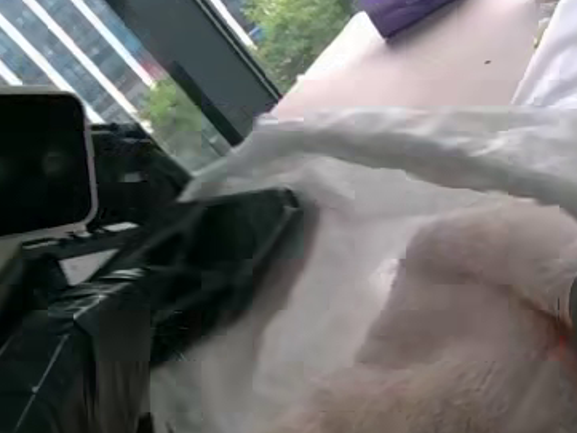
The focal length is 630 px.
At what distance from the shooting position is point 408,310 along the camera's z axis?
0.426 feet

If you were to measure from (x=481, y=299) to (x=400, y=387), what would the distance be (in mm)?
26

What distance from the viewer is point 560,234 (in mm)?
99

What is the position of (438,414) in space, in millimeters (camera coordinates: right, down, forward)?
(26, 34, 106)

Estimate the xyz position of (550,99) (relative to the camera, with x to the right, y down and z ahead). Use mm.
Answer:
(145, -64, 347)

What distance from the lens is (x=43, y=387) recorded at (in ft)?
0.208

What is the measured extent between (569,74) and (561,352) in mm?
293

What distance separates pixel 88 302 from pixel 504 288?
0.219ft

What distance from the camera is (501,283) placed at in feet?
0.346

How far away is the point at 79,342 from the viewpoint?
0.236 feet

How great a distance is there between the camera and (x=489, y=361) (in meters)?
0.104

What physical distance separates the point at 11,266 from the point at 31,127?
0.127 ft

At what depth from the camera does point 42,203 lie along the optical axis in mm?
174

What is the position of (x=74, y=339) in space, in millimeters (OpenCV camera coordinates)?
(-24, 14, 72)

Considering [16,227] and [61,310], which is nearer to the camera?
[61,310]

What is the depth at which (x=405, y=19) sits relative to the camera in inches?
24.73

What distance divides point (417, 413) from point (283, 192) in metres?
0.073

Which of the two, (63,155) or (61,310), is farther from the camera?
(63,155)

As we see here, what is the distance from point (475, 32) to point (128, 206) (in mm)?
385

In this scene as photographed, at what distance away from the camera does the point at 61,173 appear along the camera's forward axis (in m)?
0.177
